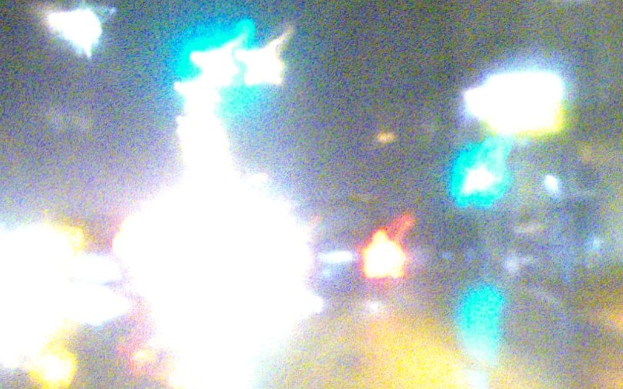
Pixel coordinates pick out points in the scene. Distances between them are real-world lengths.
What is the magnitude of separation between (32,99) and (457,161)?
14022mm

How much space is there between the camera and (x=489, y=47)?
2525 inches

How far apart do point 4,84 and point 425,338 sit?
15.1 meters

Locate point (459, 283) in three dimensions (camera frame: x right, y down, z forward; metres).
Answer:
(3.22, 1.92, 57.84)

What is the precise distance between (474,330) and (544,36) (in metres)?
6.52

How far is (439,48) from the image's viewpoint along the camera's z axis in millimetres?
64200

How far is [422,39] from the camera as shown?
64.2m

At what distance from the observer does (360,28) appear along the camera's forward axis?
6418 centimetres

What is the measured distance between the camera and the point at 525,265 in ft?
189

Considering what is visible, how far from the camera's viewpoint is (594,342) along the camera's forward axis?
57663mm

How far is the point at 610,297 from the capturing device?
57.4m

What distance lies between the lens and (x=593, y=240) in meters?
57.6

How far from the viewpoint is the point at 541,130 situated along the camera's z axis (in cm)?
5768

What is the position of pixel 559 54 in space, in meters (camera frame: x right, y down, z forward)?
(5.37, -3.01, 57.60)

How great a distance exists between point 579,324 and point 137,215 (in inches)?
346

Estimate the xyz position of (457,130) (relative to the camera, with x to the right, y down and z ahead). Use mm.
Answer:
(3157, -1369, 57765)

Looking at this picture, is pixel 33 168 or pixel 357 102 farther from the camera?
pixel 33 168

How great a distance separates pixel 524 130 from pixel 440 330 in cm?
468

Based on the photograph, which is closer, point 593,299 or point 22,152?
point 593,299

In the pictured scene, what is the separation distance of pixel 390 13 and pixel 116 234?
998cm
